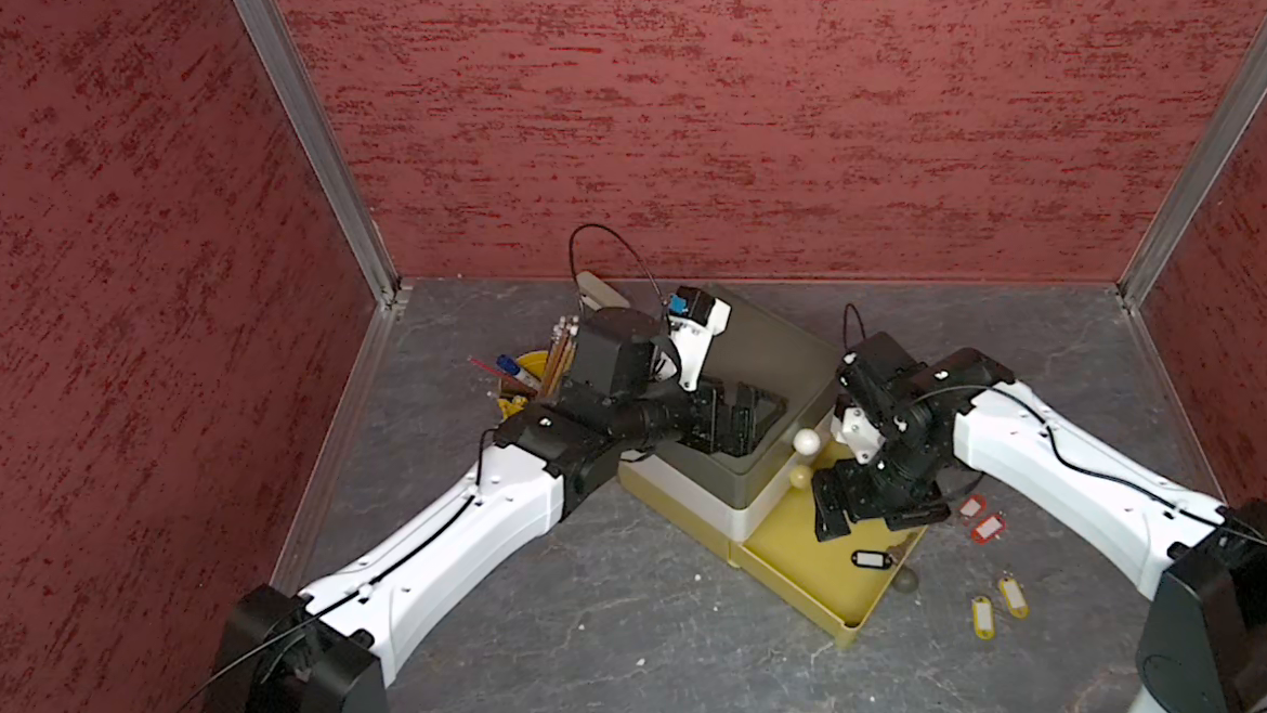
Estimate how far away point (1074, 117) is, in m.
1.04
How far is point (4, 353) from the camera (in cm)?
60.8
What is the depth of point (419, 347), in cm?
115.8
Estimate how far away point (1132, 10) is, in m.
0.93
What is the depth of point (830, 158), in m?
1.09
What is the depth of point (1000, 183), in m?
1.13
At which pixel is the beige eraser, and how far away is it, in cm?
(589, 288), 118.4 cm
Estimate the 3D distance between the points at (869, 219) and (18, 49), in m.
0.95
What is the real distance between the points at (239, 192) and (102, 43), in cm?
22.2
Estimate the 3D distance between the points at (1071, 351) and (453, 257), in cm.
95.5
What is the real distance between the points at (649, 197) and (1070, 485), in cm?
77.3
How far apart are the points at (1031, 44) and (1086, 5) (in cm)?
7.0
